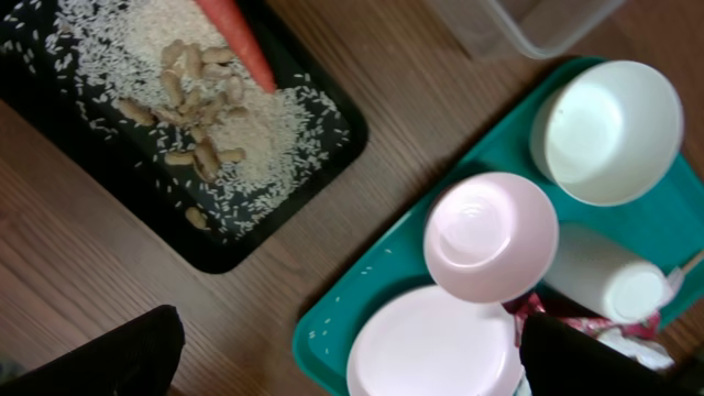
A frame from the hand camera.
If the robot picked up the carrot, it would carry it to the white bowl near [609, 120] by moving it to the right in the frame.
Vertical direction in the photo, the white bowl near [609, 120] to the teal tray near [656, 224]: down.
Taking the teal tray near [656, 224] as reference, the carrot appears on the left side in the photo.
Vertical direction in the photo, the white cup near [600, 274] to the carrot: up.
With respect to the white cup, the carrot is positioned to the left in the frame.
